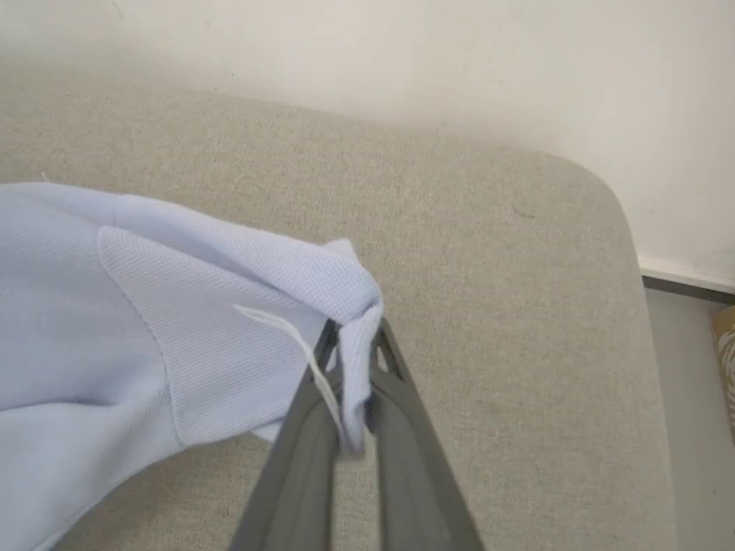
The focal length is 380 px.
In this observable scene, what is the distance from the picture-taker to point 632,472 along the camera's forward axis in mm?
252

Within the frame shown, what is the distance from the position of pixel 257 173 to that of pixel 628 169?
47.2 cm

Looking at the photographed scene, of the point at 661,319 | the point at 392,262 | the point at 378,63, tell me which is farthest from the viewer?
the point at 661,319

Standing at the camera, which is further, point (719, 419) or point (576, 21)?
point (719, 419)

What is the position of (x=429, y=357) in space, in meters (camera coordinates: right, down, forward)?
(0.043, 0.057, 0.259)

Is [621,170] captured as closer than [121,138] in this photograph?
No

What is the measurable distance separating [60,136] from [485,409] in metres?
0.403

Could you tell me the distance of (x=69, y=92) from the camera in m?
0.348

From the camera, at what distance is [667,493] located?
0.251 metres

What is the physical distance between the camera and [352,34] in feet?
1.364

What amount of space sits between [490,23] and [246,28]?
259 millimetres

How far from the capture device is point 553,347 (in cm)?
28.0

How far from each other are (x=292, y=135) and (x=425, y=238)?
0.157 m

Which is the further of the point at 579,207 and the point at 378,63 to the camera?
the point at 378,63

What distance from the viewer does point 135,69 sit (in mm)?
497

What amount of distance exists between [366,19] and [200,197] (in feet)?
0.858

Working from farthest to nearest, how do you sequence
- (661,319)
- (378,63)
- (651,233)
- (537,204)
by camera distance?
(661,319), (651,233), (378,63), (537,204)

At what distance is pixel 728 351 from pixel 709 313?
87 mm

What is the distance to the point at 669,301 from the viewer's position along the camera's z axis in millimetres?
726

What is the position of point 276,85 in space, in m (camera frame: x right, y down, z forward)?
(-0.113, -0.238, 0.484)

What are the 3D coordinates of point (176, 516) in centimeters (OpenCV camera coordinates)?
(-10.9, 13.8, 19.9)

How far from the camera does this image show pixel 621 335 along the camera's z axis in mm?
302

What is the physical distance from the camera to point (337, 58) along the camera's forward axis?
0.440m
